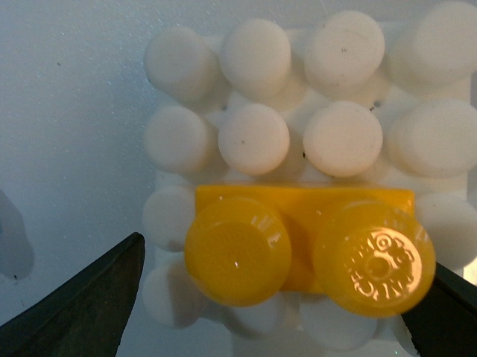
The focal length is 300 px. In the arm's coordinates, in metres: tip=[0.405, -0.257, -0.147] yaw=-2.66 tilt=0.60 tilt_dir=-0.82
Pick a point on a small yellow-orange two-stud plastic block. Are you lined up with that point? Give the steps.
Small yellow-orange two-stud plastic block: at (352, 245)
Spot straight below the gripper: (264, 245)
Error right in the image ≈ 0.022 m
Error up in the image ≈ 0.005 m
Image right, in the arm's axes = (cos(yaw), sin(yaw)) = (cos(-2.66), sin(-2.66)) = (-0.886, -0.463)
Image up, in the arm's axes = (-sin(yaw), cos(yaw)) = (0.463, -0.886)
Move = error right * image right + error up * image up = 0.022 * (-0.886, -0.463) + 0.005 * (0.463, -0.886) = (-0.017, -0.015) m
New position = tip + move = (0.405, -0.257) + (-0.017, -0.015) = (0.388, -0.272) m
Distance to move = sqrt((-0.017)^2 + (-0.015)^2) = 0.023 m
Lined up (within 0.02 m)? 0.023 >= 0.02, so no
